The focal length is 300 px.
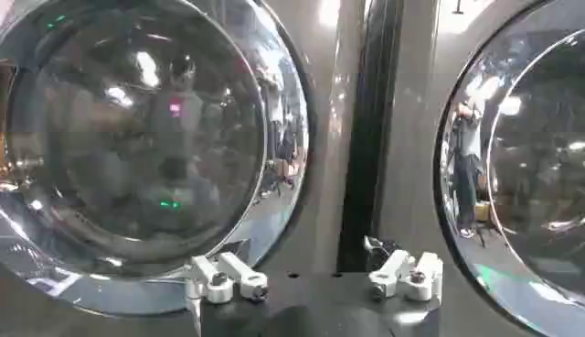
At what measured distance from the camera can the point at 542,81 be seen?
0.533 meters

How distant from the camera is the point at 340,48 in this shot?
0.512 meters

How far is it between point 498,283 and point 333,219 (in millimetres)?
293

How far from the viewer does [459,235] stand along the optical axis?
50.9 cm

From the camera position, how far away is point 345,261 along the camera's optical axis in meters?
0.542

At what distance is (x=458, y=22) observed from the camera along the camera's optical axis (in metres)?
0.488

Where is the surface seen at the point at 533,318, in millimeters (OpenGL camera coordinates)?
(396, -239, -500)

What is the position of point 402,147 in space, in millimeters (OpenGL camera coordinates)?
(179, 45, -509)

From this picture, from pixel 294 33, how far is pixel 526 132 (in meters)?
0.453

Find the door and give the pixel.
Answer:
(138, 138)

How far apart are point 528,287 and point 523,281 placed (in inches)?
0.50

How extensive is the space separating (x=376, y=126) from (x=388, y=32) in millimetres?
154

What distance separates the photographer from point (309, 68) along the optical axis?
1.669 ft

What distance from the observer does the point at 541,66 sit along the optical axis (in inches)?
20.52

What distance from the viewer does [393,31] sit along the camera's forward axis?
1.620ft
